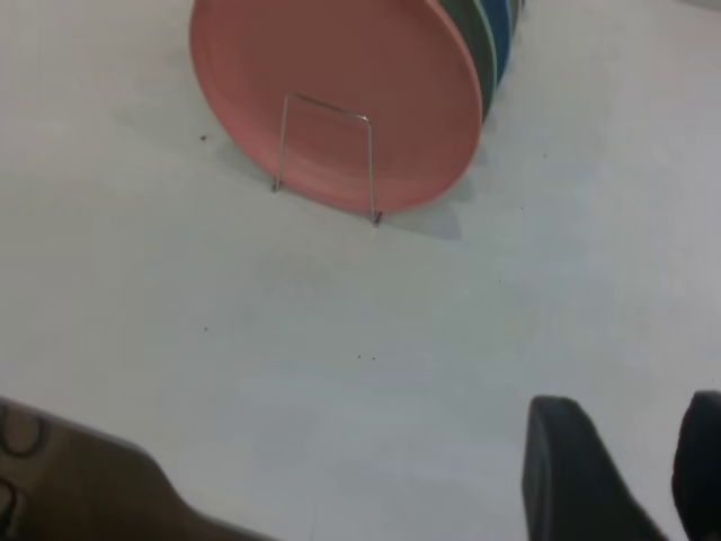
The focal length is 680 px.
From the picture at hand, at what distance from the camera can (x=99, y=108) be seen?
562 mm

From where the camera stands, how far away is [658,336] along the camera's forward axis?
485 mm

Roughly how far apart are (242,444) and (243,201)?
0.189 metres

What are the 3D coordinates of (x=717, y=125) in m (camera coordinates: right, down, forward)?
(0.311, -0.129, 0.593)

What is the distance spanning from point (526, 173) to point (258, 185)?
215 mm

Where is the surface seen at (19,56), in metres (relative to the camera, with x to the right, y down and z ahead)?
(-0.284, -0.186, 0.586)

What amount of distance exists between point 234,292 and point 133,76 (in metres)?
0.230

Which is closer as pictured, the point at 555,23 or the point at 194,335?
the point at 194,335

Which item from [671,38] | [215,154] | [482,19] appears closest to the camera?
[482,19]

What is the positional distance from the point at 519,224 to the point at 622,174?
105 mm

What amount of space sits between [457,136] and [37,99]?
0.348 meters

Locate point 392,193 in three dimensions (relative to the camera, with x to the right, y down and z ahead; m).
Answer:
(0.028, -0.062, 0.507)

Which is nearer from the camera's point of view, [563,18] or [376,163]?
[376,163]

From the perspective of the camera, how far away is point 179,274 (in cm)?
48.8

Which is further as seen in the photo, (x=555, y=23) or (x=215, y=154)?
(x=555, y=23)

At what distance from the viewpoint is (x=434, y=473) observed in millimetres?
426

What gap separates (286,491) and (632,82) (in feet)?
1.517

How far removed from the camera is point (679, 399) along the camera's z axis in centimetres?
46.2

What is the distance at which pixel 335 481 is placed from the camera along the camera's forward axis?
42.0 cm

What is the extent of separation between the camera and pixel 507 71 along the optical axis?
61.4 centimetres

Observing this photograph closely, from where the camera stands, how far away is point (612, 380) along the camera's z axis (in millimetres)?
466

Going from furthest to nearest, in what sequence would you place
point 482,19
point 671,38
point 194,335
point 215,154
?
point 671,38 > point 215,154 > point 194,335 > point 482,19

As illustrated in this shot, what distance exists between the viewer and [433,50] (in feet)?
1.338
